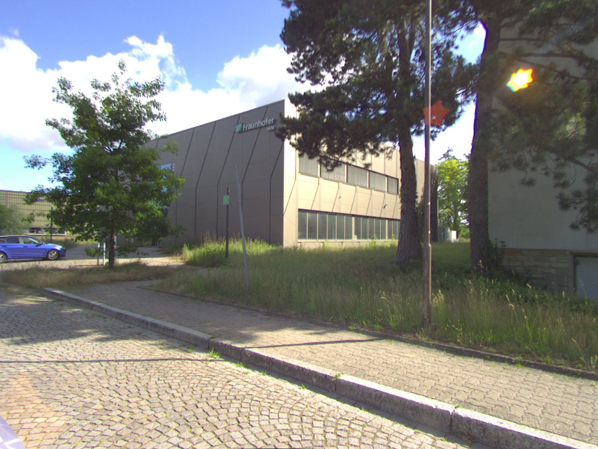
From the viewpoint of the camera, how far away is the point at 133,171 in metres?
12.6

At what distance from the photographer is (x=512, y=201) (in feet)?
53.4

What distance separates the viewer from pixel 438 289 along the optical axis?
8.80 m

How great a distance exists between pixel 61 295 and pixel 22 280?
390 centimetres

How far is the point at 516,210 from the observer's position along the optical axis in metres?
16.2

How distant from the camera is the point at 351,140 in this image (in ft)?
35.1

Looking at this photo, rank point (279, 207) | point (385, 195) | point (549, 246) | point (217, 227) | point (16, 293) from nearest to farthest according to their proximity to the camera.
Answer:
point (16, 293), point (549, 246), point (279, 207), point (217, 227), point (385, 195)

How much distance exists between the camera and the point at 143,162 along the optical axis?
41.2 ft

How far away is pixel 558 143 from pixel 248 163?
20960 millimetres

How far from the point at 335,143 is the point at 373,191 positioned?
78.1ft

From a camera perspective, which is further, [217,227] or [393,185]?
[393,185]

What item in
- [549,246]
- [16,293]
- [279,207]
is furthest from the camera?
[279,207]

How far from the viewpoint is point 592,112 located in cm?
783

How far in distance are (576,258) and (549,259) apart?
0.90 meters

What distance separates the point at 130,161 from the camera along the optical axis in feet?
40.8

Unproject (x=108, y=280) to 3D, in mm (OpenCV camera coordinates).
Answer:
(-5659, 1629, 10786)

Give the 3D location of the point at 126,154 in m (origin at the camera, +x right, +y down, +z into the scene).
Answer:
(-6.19, -2.43, 13.02)

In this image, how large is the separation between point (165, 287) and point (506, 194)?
1439 cm

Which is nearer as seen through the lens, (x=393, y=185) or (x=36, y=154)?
(x=36, y=154)

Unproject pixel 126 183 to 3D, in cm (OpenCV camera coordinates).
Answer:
(-627, -144, 1323)

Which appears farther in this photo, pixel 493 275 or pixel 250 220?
pixel 250 220

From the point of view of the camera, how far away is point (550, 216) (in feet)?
50.8

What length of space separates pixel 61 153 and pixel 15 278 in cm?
432
